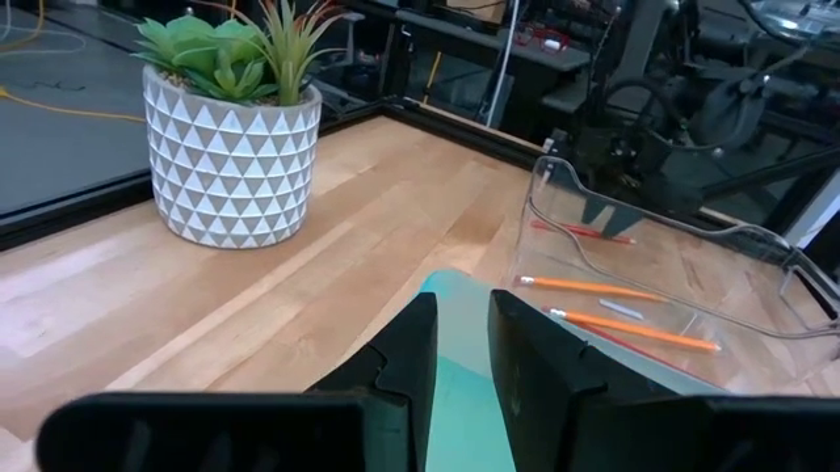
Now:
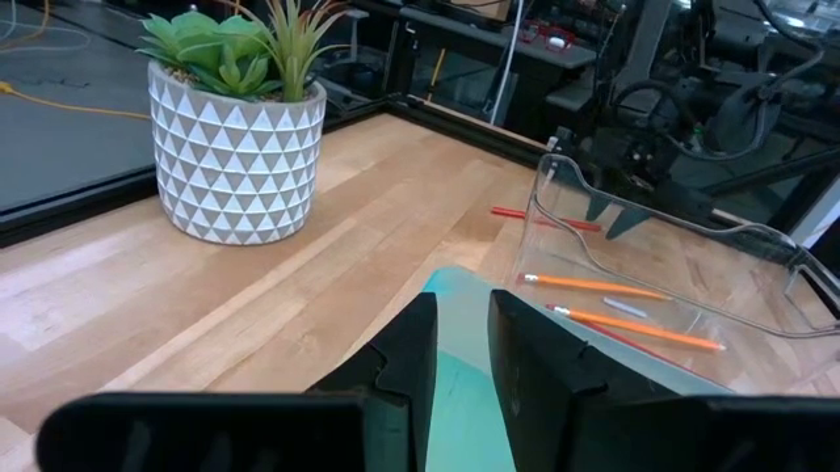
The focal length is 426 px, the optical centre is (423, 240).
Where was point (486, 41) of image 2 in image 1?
[481, 43]
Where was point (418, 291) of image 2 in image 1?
[416, 292]
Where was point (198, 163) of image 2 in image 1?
[194, 167]
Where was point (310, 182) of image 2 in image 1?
[306, 186]
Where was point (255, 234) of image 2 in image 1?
[251, 237]
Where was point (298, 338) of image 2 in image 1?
[294, 342]
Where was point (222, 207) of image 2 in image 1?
[218, 211]
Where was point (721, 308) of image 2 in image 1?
[716, 310]
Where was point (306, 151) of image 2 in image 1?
[302, 154]
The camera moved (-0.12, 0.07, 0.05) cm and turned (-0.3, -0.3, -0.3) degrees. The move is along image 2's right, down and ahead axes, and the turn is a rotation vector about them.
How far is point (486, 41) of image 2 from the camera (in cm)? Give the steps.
Match in image 1: (481, 43)
Lens distortion: small
Without the rotation = (481, 43) rotated by (0.3, 0.3, 0.3) degrees = (484, 40)
Parallax in x = 484 - 486 = -2 px, too small to triangulate
Depth ≈ 100.9 cm
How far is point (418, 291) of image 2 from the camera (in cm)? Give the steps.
Match in image 1: (416, 292)
Lens distortion: small
Without the rotation = (416, 292) rotated by (0.3, 0.3, 0.3) degrees = (418, 290)
Parallax in y = 290 - 291 = -1 px, too small to triangulate
Depth ≈ 36.4 cm
